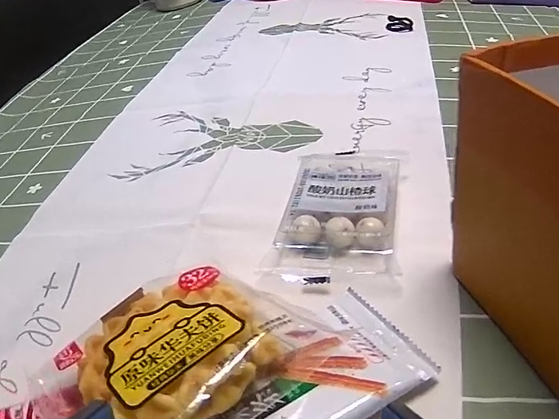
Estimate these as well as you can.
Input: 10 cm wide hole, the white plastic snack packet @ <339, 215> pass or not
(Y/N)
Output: Y.
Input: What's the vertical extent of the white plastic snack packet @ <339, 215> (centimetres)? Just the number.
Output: 1.9
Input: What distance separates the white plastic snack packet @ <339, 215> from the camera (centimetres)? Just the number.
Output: 28.0
